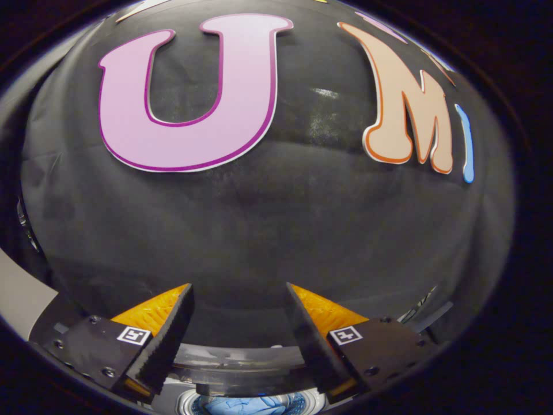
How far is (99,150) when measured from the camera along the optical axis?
16.7 centimetres

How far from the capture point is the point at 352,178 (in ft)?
0.765

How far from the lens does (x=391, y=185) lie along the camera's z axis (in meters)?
0.247

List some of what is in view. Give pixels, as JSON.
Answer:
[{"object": "clothes", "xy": [239, 405]}, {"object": "washing machine", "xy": [239, 369]}]

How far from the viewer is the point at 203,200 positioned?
0.729ft

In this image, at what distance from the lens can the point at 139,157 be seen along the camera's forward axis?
0.183 m

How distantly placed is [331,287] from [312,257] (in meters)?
0.114

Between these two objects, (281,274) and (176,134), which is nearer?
(176,134)

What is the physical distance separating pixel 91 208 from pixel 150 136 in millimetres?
188

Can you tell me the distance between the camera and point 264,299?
0.321 metres

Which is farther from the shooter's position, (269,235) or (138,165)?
(269,235)

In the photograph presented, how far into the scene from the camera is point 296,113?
0.186 m

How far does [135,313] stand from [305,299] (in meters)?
0.116

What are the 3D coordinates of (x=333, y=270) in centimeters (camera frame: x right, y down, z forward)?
(10.7, 12.7, 31.4)

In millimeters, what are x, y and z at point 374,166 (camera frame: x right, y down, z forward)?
(135, -63, 229)

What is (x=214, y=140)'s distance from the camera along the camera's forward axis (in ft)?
0.617

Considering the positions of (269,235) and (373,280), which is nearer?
(269,235)

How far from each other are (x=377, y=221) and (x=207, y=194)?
0.258 metres
